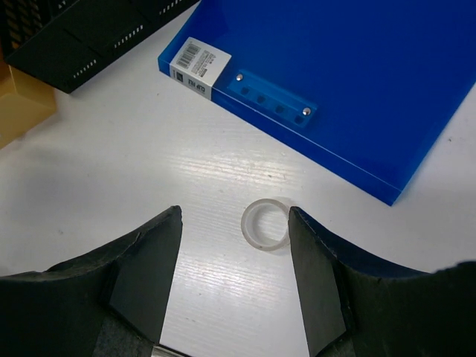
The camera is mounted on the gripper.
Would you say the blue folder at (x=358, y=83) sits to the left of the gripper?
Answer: No
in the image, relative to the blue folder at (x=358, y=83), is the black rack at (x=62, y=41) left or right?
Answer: left
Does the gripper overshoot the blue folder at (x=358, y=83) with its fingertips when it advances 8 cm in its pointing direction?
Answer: No
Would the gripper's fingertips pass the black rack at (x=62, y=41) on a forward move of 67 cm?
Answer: Yes
